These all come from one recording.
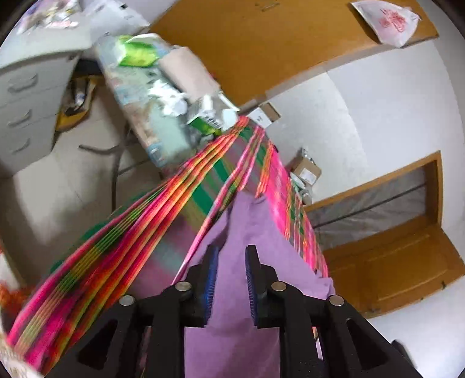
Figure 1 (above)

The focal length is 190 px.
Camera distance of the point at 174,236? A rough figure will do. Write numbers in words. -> nineteen centimetres
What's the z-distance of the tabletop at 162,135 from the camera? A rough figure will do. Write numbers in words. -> forty-one centimetres
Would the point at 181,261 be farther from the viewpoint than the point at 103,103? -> no
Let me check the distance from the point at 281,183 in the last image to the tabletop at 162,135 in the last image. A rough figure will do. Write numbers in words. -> thirty-eight centimetres
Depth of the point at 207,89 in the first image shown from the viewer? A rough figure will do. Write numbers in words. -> fifty-four centimetres
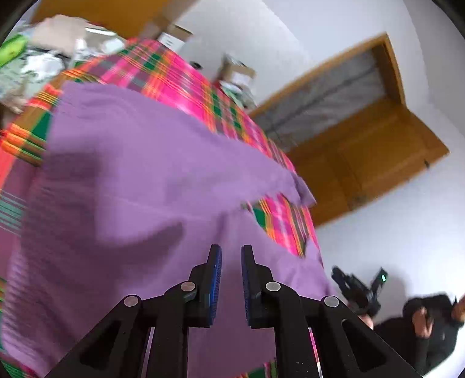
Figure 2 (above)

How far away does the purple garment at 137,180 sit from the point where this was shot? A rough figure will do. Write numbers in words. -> eighteen centimetres
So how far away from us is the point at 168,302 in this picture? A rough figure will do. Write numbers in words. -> six centimetres
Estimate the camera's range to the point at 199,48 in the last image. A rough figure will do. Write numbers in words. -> one hundred three centimetres
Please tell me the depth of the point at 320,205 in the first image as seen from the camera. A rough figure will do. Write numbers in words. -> one hundred fifty-four centimetres
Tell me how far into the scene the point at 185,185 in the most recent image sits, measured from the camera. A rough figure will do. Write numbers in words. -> twenty-three centimetres
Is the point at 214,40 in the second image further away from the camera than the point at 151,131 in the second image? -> yes
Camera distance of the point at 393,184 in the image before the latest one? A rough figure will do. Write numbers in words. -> one hundred forty-one centimetres
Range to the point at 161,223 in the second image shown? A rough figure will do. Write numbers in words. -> eighteen centimetres
